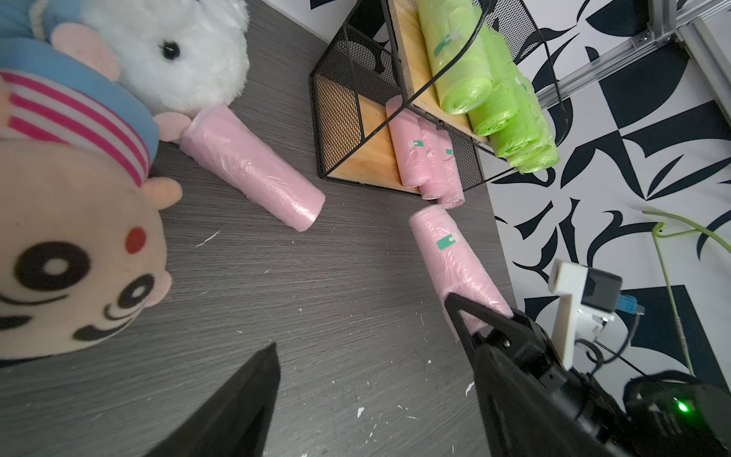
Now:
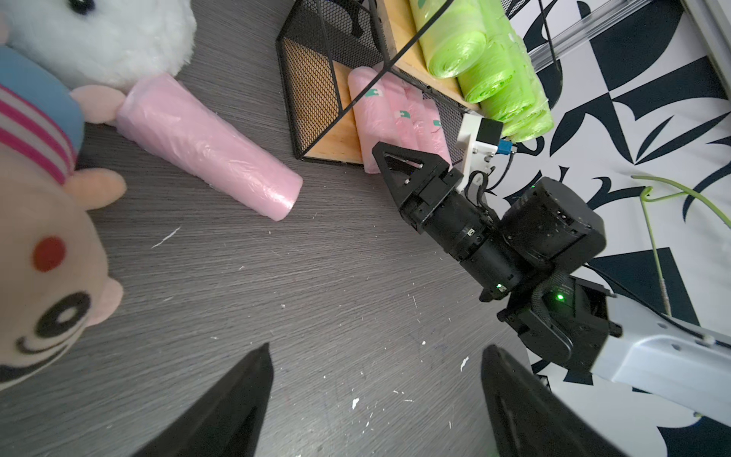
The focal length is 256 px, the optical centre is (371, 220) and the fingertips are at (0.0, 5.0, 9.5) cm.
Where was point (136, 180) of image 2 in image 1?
[188, 189]
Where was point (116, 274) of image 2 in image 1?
[167, 266]
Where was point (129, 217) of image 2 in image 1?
[180, 219]
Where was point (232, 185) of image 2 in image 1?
[266, 197]
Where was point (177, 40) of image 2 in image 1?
[234, 78]
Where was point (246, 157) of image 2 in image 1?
[279, 175]
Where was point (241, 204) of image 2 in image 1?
[271, 214]
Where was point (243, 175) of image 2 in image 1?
[275, 190]
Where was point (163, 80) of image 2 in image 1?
[220, 109]
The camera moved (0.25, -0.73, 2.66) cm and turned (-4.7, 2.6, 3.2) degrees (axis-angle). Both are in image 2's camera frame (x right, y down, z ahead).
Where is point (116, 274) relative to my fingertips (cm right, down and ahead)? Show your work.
Match in image 1: (167, 266)
Lens distortion: small
With the camera's turn undone = (167, 266) rotated by (4.7, -2.6, -3.2) degrees = (153, 258)
Parallax in x = 153 - 116 = 37 px
Pixels from centre = 153 - 371 = -218 px
Depth = (focal length * move right - pixels from centre * move ahead) / parallax = (256 * 0.25 - (-218) * 2.66) / 37 = (64 - (-579.88)) / 37 = 643.88 / 37 = 17.4 cm
Right of the camera ≈ -17.5 cm
Down from the camera ≈ 3.5 cm
Offset = (right, down, depth) - fingertips = (-17.5, 3.5, 17.4) - (0.0, 5.0, 9.5) = (-17.5, -1.5, 7.9) cm
Would closing now pinch that exact spot? no
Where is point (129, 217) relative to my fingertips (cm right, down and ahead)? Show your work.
Match in image 1: (180, 219)
Lens distortion: small
With the camera's turn undone = (180, 219) rotated by (4.7, -2.6, -3.2) degrees = (161, 209)
Parallax in x = 161 - 129 = 32 px
Pixels from centre = 161 - 371 = -210 px
Depth = (focal length * move right - pixels from centre * move ahead) / parallax = (256 * 0.25 - (-210) * 2.66) / 32 = (64 - (-558.6)) / 32 = 622.6 / 32 = 19.5 cm
Right of the camera ≈ -18.6 cm
Down from the camera ≈ -0.2 cm
Offset = (right, down, depth) - fingertips = (-18.6, -0.2, 19.5) - (0.0, 5.0, 9.5) = (-18.6, -5.2, 10.0) cm
Would closing now pinch that exact spot? no
